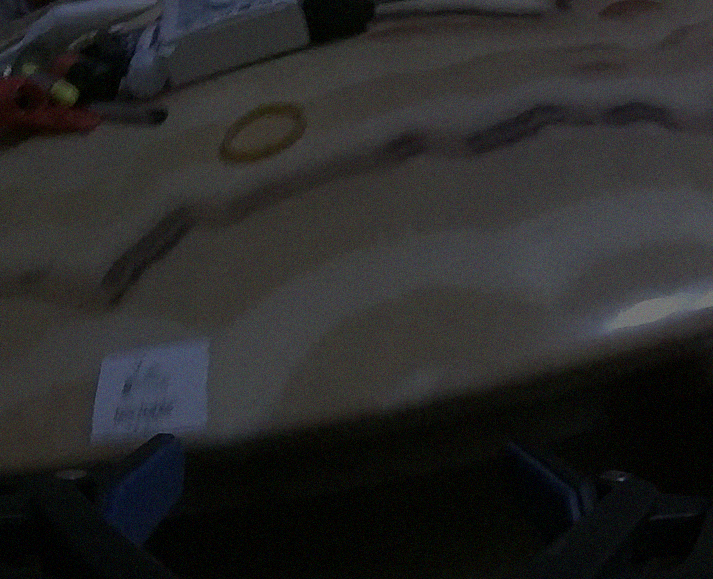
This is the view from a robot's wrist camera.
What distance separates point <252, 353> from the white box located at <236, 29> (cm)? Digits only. 21.8
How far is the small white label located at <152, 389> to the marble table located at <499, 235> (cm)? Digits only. 12.8
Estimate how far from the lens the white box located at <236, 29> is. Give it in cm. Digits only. 30.8
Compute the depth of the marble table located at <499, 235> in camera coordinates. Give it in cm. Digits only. 19.7
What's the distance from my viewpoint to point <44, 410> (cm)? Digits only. 17.7
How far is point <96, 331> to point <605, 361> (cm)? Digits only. 17.5
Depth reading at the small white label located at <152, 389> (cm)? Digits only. 17.6
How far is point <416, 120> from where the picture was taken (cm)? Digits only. 25.3
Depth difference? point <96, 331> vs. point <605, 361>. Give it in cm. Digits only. 3.6
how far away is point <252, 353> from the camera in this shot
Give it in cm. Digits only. 17.9
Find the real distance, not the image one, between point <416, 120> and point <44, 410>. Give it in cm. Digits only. 19.6
